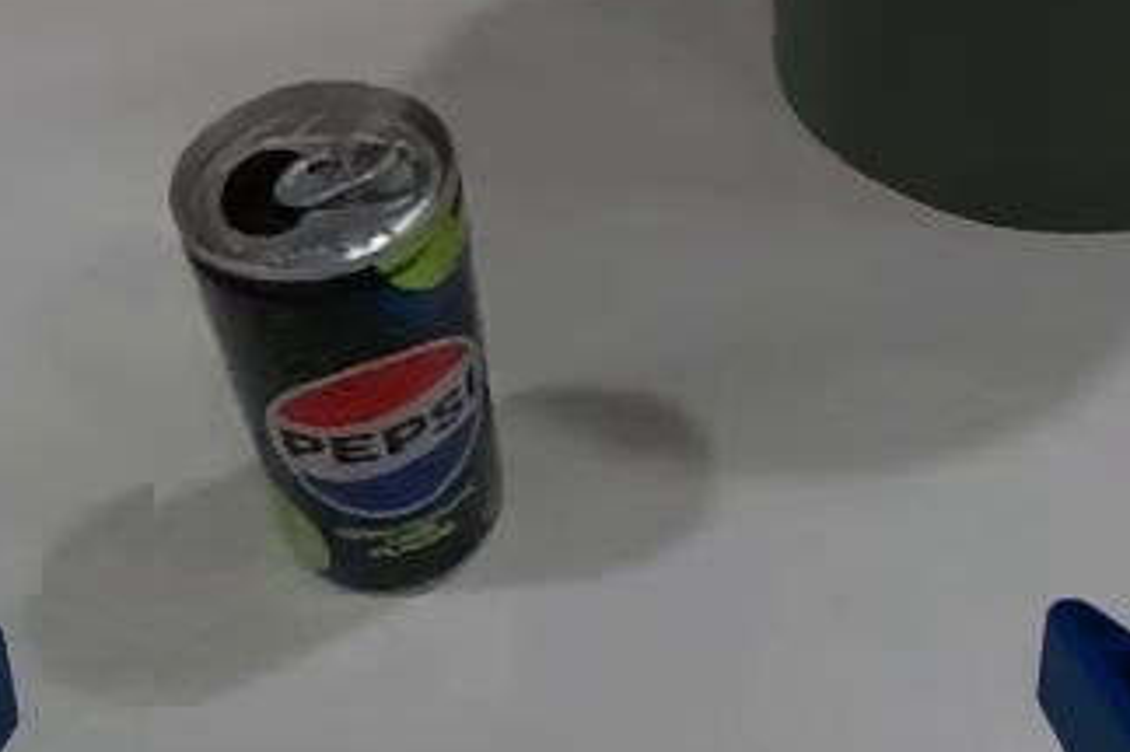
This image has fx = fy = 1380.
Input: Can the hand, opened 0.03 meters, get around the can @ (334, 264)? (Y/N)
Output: N
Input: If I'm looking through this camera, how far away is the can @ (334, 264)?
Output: ~0.234 meters
